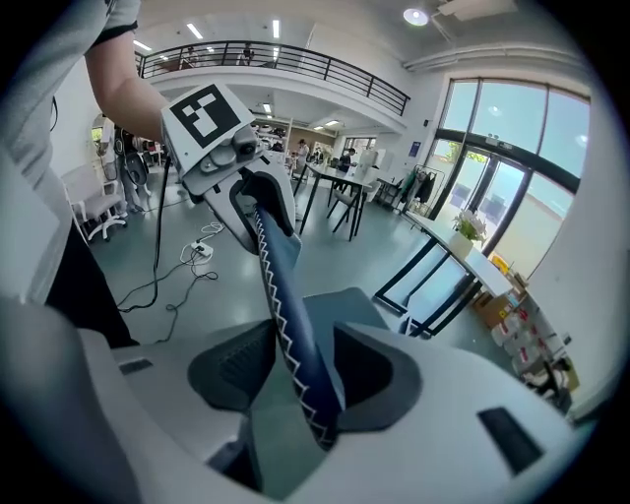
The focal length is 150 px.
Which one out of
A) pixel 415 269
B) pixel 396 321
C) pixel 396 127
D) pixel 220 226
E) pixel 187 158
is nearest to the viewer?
pixel 187 158

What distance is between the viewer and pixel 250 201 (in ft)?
7.256

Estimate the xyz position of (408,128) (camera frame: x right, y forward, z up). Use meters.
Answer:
(2.955, 3.124, 3.623)

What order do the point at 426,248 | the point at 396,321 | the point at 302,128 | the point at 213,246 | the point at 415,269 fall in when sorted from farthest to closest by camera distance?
the point at 302,128, the point at 415,269, the point at 213,246, the point at 396,321, the point at 426,248

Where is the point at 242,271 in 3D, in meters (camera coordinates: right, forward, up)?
(-0.526, 1.140, -0.162)

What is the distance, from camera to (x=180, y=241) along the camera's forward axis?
119.1 centimetres

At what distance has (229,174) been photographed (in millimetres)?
149

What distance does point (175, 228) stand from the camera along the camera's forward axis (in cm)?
131.0

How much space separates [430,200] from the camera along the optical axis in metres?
3.073

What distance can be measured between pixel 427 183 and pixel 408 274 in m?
2.847

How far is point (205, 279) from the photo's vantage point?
0.983 meters

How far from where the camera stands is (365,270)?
1.520 meters

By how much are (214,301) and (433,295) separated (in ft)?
7.317

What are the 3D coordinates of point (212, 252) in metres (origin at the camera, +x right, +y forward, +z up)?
(-0.851, 1.192, -0.011)

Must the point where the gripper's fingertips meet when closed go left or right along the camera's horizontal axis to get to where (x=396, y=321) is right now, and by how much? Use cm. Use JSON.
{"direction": "right", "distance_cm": 75.8}

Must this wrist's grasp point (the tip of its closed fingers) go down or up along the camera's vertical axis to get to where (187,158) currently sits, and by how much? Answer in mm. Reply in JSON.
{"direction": "up", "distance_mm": 140}

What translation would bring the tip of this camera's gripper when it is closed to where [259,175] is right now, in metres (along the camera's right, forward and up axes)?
(-0.054, 0.064, 0.148)

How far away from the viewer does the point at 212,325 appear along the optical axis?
2.483ft

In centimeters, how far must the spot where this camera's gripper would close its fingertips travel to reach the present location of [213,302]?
102.7

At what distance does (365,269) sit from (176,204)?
271.6 cm

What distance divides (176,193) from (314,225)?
8.079 ft

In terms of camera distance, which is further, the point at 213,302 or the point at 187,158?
the point at 213,302

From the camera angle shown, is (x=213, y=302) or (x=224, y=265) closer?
(x=213, y=302)

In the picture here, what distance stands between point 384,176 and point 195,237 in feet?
16.884

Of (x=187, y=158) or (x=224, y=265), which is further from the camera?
(x=224, y=265)

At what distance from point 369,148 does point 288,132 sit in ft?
10.767

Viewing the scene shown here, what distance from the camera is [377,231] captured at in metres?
2.423
